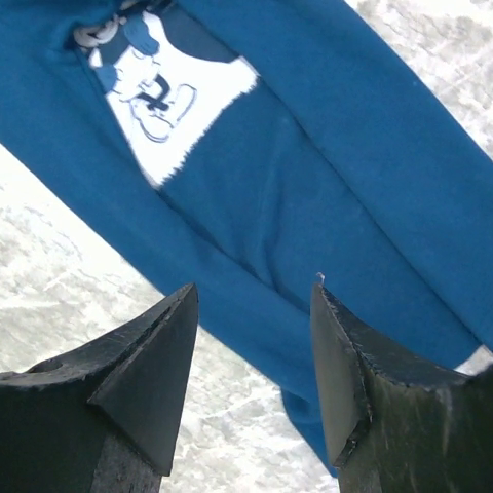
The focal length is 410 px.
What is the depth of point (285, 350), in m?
0.286
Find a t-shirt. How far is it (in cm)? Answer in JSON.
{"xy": [251, 148], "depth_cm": 29.3}
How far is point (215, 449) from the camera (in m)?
0.318
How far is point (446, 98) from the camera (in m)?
0.289
